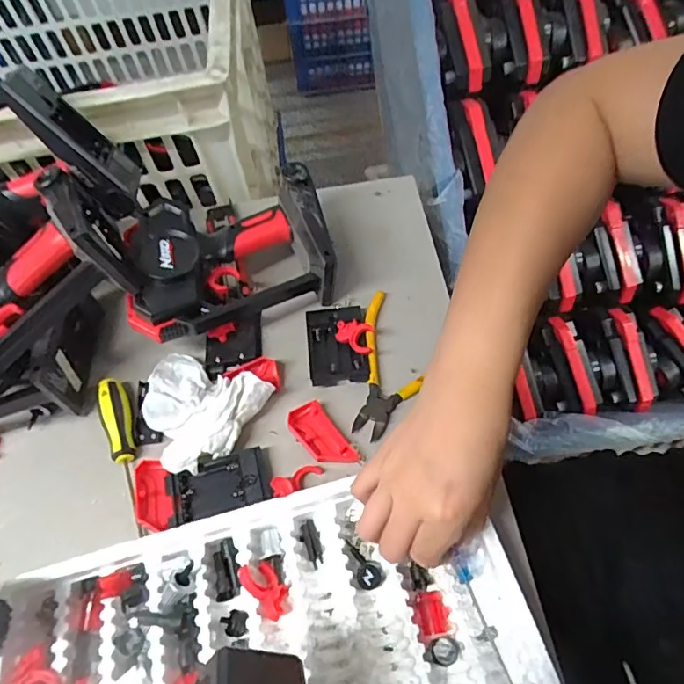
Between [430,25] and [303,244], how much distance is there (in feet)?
1.125

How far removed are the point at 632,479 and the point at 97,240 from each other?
524 mm

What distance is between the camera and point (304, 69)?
6.323 feet

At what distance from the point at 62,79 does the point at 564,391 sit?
3.711 ft

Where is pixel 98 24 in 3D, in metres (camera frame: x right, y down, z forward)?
(-0.475, -0.618, 0.970)

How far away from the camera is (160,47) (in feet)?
3.332

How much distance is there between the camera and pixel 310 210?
48.4 centimetres

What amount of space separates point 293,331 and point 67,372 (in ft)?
0.667

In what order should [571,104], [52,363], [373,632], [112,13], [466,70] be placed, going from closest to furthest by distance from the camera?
[571,104]
[373,632]
[52,363]
[466,70]
[112,13]

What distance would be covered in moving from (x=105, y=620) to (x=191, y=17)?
1.058 m

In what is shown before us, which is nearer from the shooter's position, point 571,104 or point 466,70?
point 571,104

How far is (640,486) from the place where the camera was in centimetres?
47.0

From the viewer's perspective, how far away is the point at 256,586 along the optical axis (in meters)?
0.344

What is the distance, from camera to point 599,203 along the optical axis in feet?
1.033

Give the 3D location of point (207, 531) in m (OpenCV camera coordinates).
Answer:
(-0.098, 0.139, 0.366)

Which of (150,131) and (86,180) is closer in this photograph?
(86,180)

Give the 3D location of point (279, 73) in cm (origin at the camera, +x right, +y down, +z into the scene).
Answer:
(-28.1, -120.1, 223.1)

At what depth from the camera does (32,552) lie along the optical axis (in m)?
0.406

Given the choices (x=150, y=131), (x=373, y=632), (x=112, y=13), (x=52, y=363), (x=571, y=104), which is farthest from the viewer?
(x=112, y=13)

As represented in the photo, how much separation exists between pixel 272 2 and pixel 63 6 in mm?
1186

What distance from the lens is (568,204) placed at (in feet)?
1.009

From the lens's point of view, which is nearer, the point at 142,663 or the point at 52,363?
the point at 142,663

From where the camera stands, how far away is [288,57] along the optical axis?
82.60 inches
